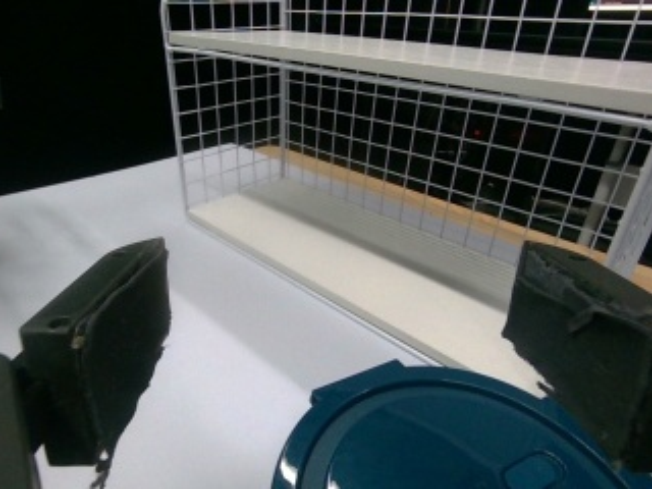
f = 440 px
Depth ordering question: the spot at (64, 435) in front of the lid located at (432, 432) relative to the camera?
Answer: Yes
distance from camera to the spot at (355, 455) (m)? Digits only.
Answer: 0.186
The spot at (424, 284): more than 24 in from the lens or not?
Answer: No
